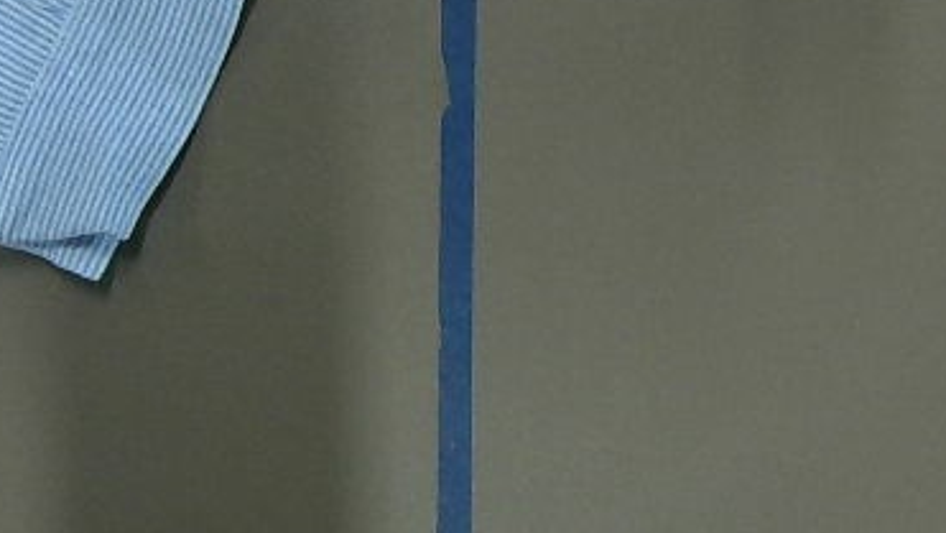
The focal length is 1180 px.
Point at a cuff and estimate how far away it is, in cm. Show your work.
Location: (126, 80)
Edge pixels: (43, 69), (189, 130)
Apparent size = √((189 − 43)² + (130 − 69)²) = 158 px
Physical size ≈ 4.3 cm
Depth = focal length × physical size / apparent size = 1180 × 4.3 / 158 = 32.1 cm
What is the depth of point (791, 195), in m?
0.337
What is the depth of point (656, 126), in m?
0.337
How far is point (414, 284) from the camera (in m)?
0.340
